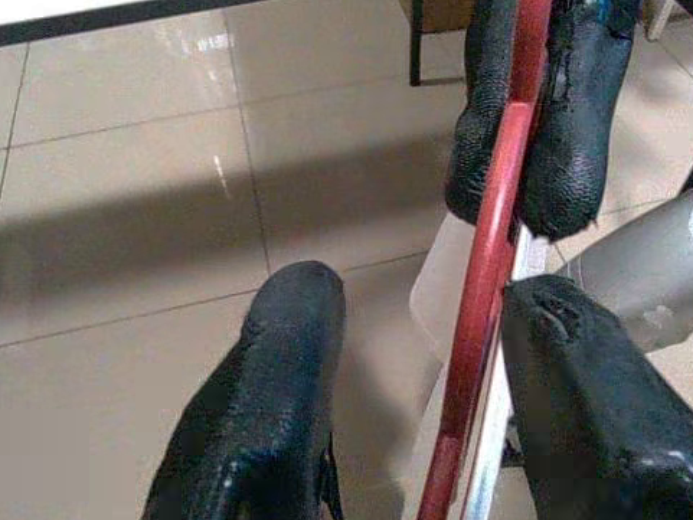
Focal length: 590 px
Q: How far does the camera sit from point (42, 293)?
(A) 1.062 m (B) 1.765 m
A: (A)
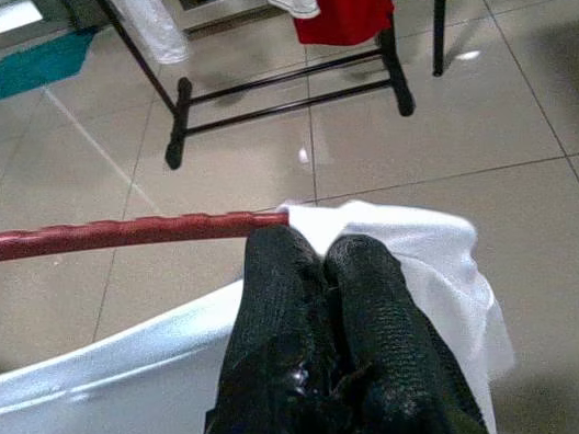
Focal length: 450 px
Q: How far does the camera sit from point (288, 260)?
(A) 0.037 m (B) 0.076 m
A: (B)
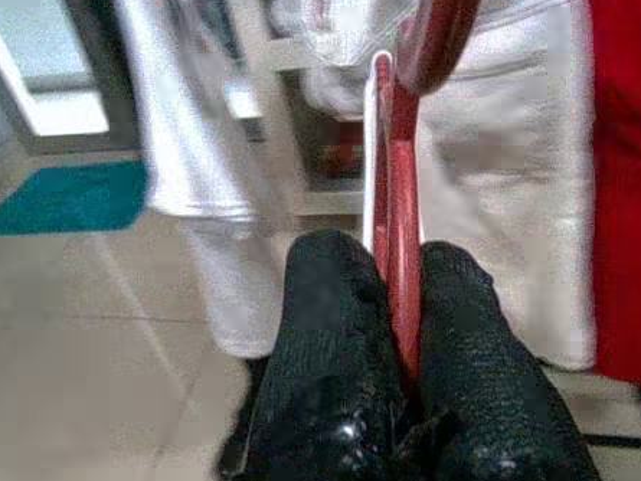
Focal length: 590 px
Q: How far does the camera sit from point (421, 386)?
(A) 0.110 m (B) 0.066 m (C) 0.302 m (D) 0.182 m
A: (B)
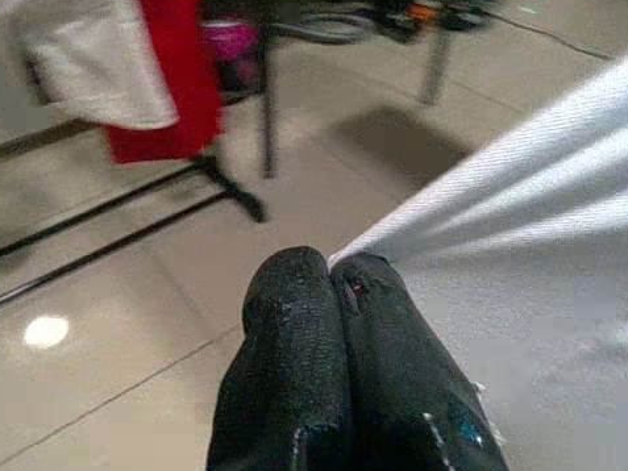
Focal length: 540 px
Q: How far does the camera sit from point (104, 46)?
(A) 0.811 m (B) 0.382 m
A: (A)
